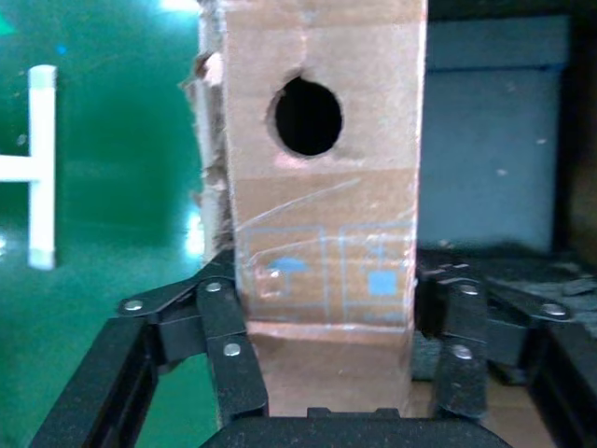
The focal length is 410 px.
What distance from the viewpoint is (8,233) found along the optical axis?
0.432 metres

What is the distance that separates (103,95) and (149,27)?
0.076 metres

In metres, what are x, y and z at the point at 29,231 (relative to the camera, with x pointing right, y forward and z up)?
(-0.279, 0.426, -0.007)

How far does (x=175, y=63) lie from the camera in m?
0.358

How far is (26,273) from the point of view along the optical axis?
43.9 centimetres

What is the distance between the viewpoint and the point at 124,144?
38.5cm

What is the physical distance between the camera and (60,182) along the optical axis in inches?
16.00

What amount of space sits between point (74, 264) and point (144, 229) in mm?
93

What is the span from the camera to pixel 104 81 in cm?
37.4

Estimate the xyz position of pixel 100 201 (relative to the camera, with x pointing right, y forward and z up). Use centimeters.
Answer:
(-19.4, 40.3, 2.2)

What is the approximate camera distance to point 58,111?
0.389 metres

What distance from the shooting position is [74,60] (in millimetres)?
375

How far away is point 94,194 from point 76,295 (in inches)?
4.52

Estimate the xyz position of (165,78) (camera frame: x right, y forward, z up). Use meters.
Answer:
(-0.117, 0.363, 0.128)

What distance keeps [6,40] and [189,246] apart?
25.4cm

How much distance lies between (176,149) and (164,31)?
101 mm

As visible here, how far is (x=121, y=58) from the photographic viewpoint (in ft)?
1.202

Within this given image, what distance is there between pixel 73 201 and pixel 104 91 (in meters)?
0.113
